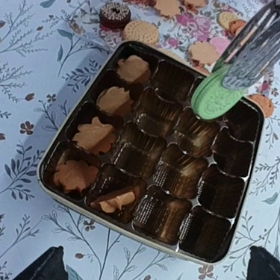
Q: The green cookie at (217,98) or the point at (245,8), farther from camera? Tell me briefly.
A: The point at (245,8) is the farther one.
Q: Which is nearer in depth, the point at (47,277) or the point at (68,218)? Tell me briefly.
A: The point at (47,277) is nearer.
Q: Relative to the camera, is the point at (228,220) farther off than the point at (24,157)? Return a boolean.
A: False
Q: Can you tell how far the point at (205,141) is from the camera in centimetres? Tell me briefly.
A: Its depth is about 26.4 centimeters.
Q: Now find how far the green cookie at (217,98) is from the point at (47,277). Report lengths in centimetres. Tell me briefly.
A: Just about 13.4 centimeters.
